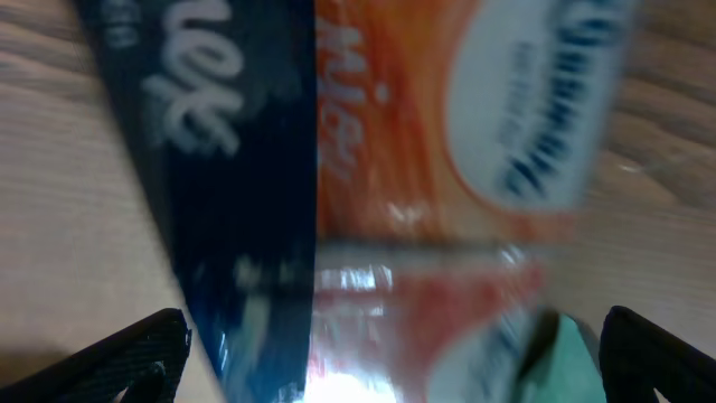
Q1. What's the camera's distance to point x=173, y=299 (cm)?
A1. 14.4

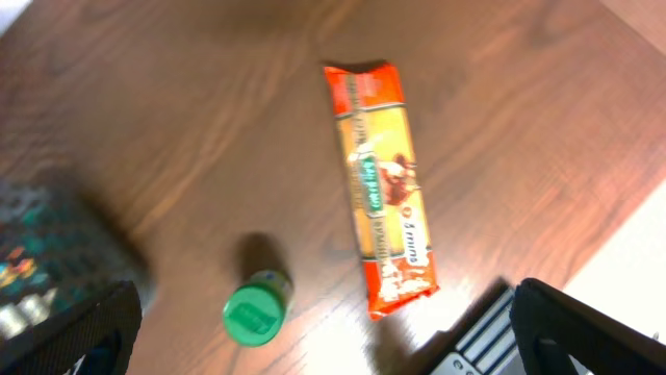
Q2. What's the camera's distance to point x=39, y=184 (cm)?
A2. 46.9

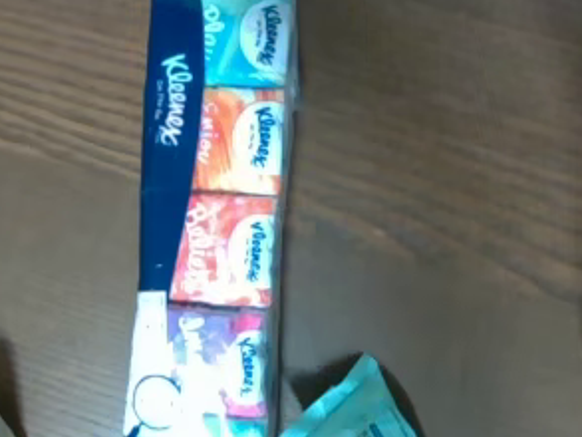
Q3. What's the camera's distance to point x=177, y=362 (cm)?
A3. 31.0

